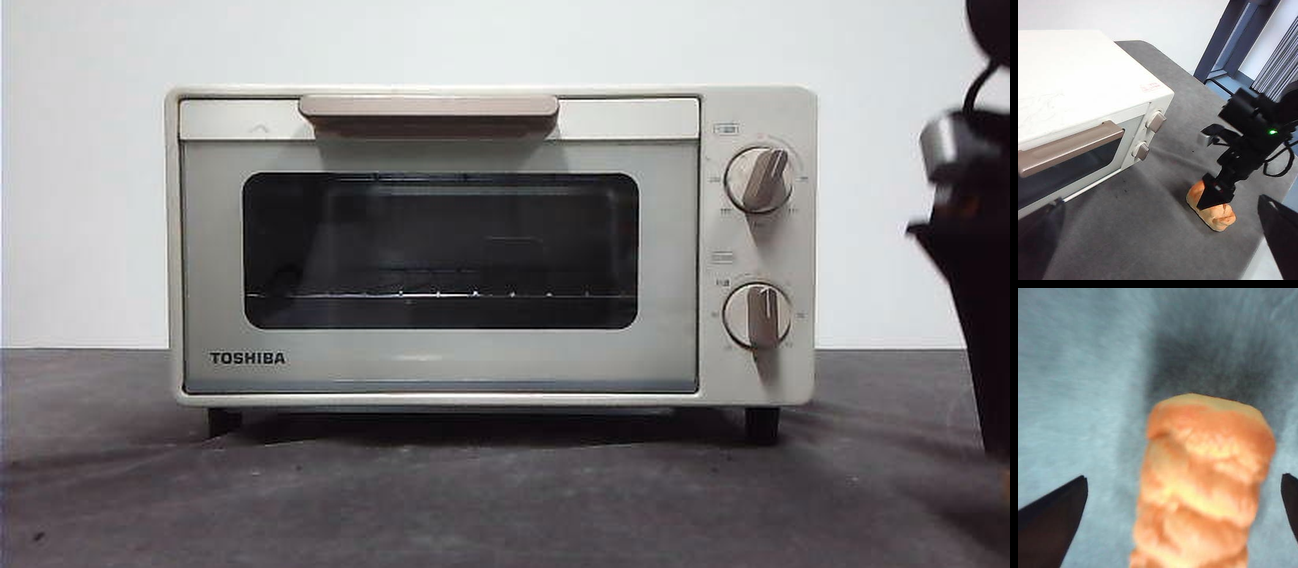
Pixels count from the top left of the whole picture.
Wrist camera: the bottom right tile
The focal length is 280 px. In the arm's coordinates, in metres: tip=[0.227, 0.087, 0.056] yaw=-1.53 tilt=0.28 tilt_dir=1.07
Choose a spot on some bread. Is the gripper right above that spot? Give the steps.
Bread: at (1201, 479)
Spot straight below the gripper: (1186, 483)
Error right in the picture ≈ 0.009 m
Error up in the picture ≈ 0.010 m
Picture right, in the arm's axes = (cos(yaw), sin(yaw)) = (cos(-1.53), sin(-1.53)) = (0.041, -0.999)
Picture up, in the arm's axes = (-sin(yaw), cos(yaw)) = (0.999, 0.041)
Move = error right × picture right + error up × picture up = 0.009 × (0.041, -0.999) + 0.010 × (0.999, 0.041) = (0.010, -0.009) m
New position = tip + move = (0.227, 0.087) + (0.010, -0.009) = (0.237, 0.078) m
Distance to move = √(0.010² + (-0.009)²) = 0.013 m
Lined up (within 0.02 m)? 0.013 < 0.02, so yes
